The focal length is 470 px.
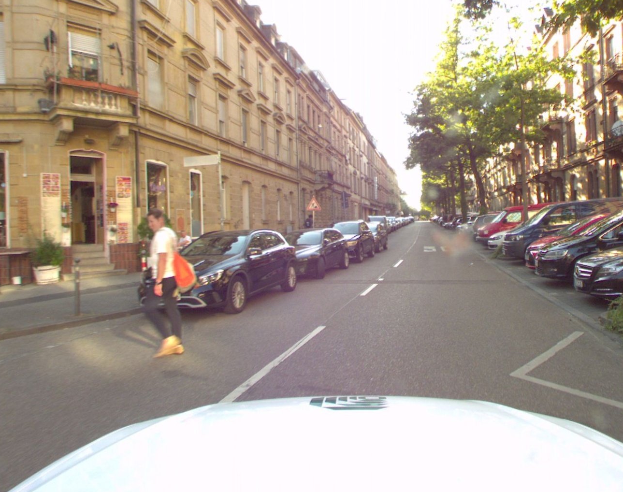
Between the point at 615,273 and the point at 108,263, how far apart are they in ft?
44.6

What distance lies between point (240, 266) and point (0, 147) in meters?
9.48

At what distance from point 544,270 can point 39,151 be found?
45.4ft

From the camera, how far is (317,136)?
132 feet

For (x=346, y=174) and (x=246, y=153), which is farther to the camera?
(x=346, y=174)

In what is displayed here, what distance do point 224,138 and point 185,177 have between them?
13.6 ft

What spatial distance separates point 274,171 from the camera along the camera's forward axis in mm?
29311

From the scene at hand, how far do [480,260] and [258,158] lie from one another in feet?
47.4

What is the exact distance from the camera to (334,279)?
43.2ft

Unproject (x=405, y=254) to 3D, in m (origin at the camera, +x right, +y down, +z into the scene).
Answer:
(4.25, 0.38, 20.79)

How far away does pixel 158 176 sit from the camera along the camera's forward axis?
17924 mm

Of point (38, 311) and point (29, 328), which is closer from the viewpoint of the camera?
point (29, 328)

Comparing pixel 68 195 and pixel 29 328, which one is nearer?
pixel 29 328

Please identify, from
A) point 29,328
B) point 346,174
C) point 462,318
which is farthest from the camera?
point 346,174

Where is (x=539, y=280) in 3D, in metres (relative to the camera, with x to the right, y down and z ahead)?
(5.48, 0.82, 10.98)

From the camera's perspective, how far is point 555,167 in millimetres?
37165

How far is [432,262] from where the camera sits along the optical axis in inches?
677

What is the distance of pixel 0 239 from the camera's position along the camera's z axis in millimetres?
13893

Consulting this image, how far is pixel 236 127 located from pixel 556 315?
64.3ft

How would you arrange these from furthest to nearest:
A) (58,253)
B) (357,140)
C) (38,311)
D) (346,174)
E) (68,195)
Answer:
(357,140) > (346,174) > (68,195) > (58,253) > (38,311)

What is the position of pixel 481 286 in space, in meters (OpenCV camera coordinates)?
(3.98, 0.92, 10.74)

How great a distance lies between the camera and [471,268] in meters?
14.7

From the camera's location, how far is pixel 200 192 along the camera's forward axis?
20.2 meters
